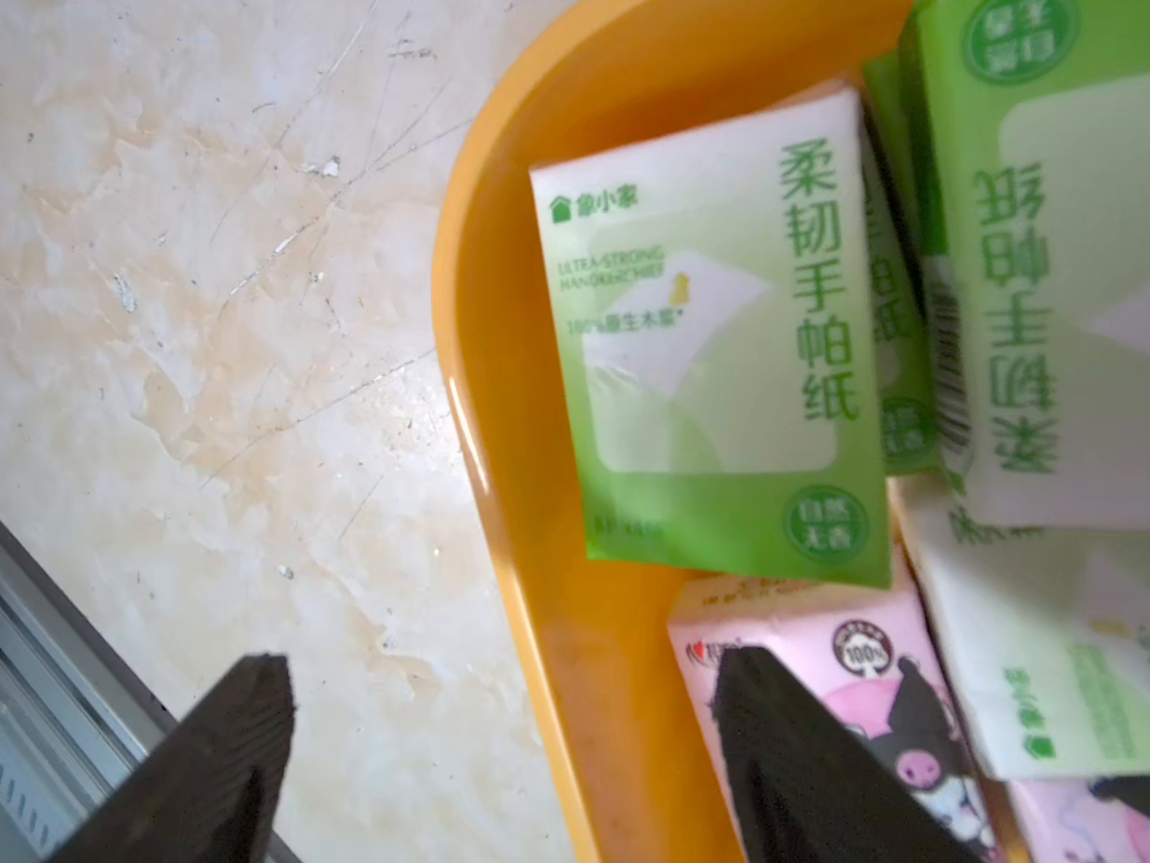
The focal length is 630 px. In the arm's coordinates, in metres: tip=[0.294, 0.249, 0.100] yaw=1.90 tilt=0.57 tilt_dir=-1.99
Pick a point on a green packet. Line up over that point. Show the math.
Green packet: pixel (718, 366)
Spot straight below the gripper: (568, 605)
Error right in the picture ≈ 0.027 m
Error up in the picture ≈ 0.047 m
Picture right, in the arm's axes = (cos(yaw), sin(yaw)) = (cos(1.90), sin(1.90)) = (-0.323, 0.946)
Picture up, in the arm's axes = (-sin(yaw), cos(yaw)) = (-0.946, -0.323)
Move = error right × picture right + error up × picture up = 0.027 × (-0.323, 0.946) + 0.047 × (-0.946, -0.323) = (-0.053, 0.010) m
Target = tip + move = (0.294, 0.249) + (-0.053, 0.010) = (0.241, 0.259) m
Distance to move = √((-0.053)² + 0.010²) = 0.054 m
Lined up already (within 0.02 m)? 0.054 ≥ 0.02, so no
